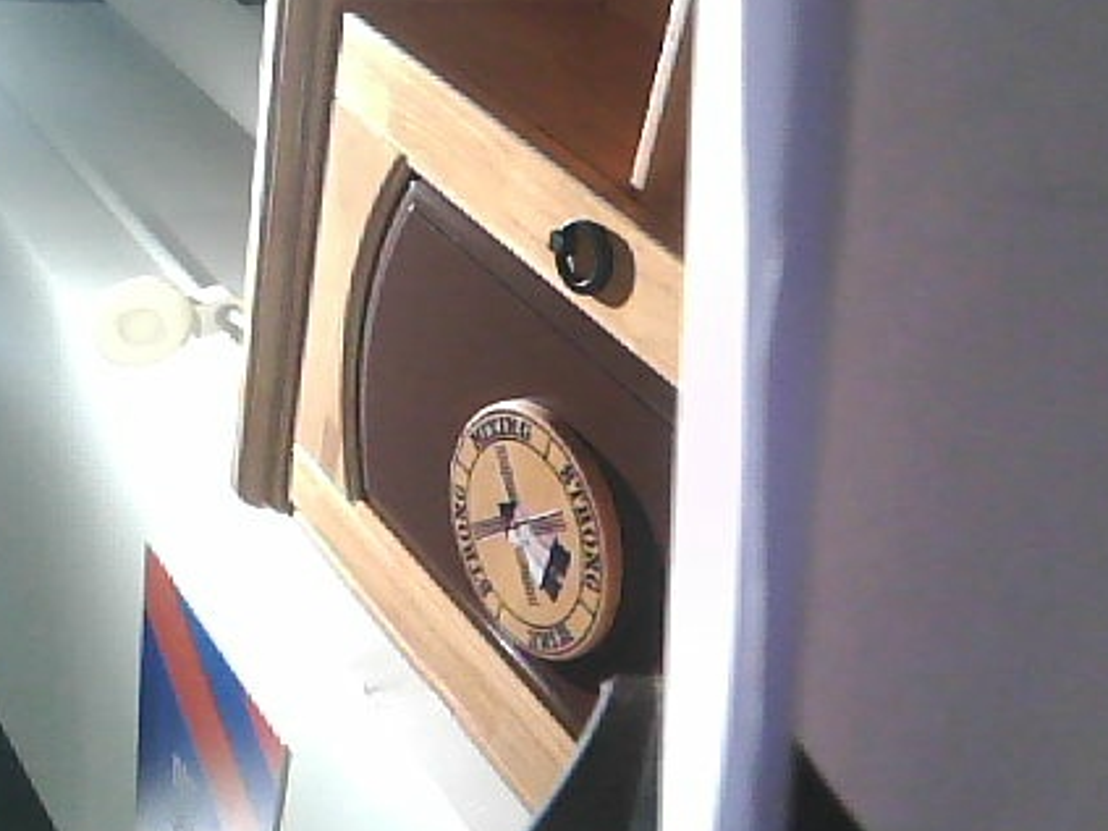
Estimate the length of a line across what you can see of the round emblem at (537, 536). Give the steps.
Actual size: about 18.3 cm
Edge pixels: (511, 402), (562, 659)
Apparent size = sqrt((562 - 511)^2 + (659 - 402)^2) = 262 px
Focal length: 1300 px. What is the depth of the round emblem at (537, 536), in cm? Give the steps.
Depth = focal length * actual size / apparent size = 1300 * 18.3 / 262 = 90.8 cm
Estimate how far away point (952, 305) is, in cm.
24.0
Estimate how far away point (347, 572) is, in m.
1.206
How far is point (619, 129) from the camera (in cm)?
87.8
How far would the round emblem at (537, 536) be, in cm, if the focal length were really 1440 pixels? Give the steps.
Depth = focal length * actual size / apparent size = 1440 * 18.3 / 262 = 100.6 cm
